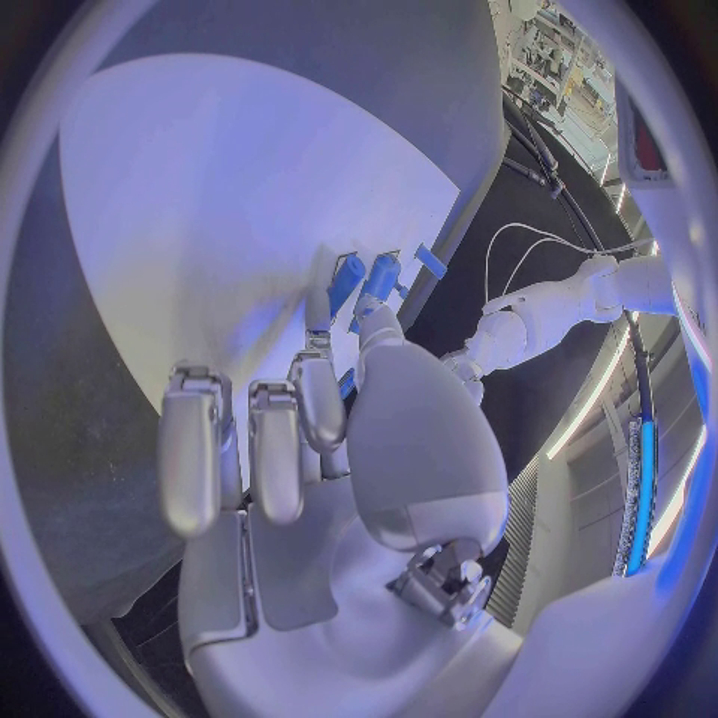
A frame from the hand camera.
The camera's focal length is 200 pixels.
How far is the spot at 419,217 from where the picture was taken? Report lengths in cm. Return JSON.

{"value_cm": 19.7}

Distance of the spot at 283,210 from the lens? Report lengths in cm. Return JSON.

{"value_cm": 8.0}

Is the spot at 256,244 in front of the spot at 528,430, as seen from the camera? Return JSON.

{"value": true}

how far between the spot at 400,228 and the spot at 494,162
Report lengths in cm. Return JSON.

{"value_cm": 44.9}

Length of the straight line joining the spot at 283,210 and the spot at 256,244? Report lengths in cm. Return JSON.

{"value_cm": 1.7}

